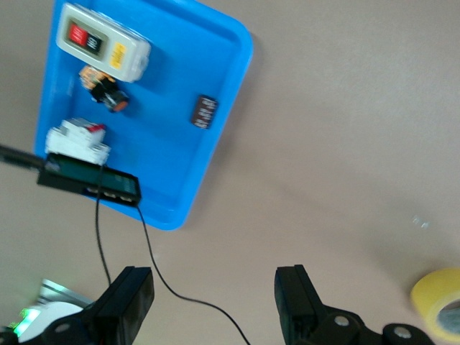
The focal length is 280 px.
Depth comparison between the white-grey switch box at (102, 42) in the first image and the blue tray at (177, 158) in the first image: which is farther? the blue tray
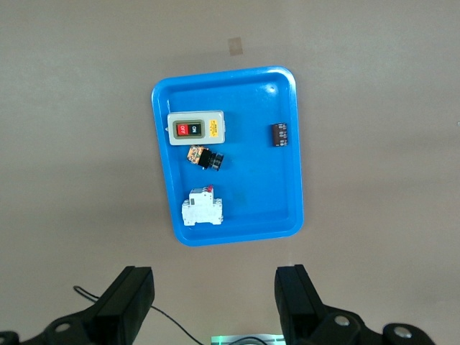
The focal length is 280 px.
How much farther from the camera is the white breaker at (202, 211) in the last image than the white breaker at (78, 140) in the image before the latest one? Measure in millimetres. 132mm
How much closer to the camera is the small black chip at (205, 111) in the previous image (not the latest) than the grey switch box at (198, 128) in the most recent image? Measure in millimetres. 110mm
